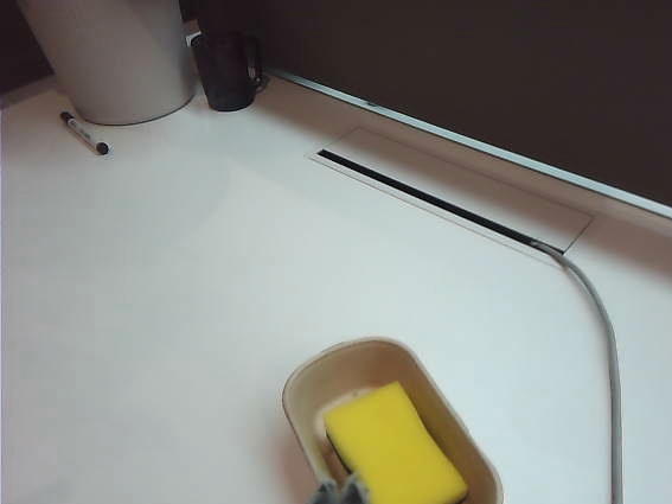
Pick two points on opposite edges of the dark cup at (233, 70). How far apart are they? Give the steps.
Physical size: about 9.2 cm
Edges: (200, 74), (260, 67)
Size in pixels = sqrt((260 - 200)^2 + (74 - 67)^2) = 60 px
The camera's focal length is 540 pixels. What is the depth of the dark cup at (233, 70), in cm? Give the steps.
Distance from the camera = focal length * physical size / size in pixels = 540 * 9.2 / 60 = 82.8 cm
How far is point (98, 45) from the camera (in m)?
0.752
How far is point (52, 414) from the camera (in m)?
0.478
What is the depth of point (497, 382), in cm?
47.6
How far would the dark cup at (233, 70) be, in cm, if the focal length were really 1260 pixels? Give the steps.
Distance from the camera = focal length * physical size / size in pixels = 1260 * 9.2 / 60 = 193.2 cm
